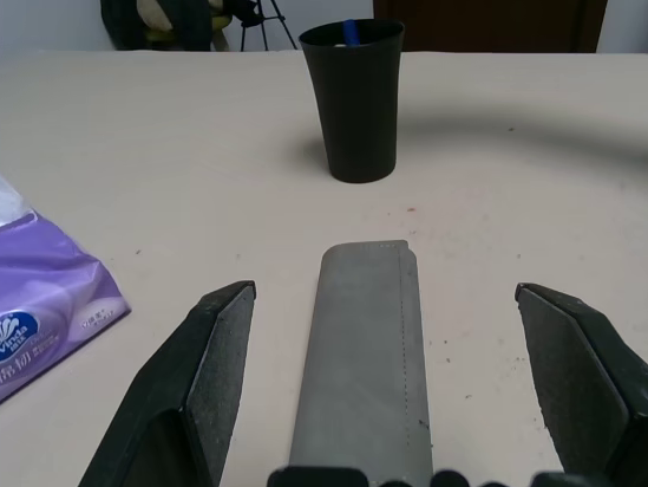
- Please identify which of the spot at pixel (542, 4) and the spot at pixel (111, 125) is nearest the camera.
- the spot at pixel (111, 125)
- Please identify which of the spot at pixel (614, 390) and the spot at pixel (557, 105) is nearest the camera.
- the spot at pixel (614, 390)
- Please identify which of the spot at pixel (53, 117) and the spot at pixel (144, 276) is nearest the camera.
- the spot at pixel (144, 276)
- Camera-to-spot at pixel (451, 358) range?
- approx. 239 mm
